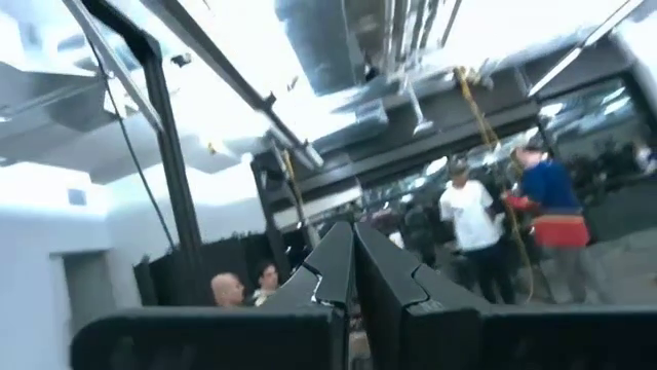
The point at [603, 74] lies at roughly 14.2 feet from the camera.
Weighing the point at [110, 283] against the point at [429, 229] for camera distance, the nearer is the point at [110, 283].
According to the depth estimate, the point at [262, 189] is 10.7 feet from the camera.
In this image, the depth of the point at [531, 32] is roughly 13.1 feet.
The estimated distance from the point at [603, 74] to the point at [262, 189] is 15.2 feet.
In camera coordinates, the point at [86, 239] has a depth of 11.6 feet.
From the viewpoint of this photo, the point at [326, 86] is 11.7 feet away.
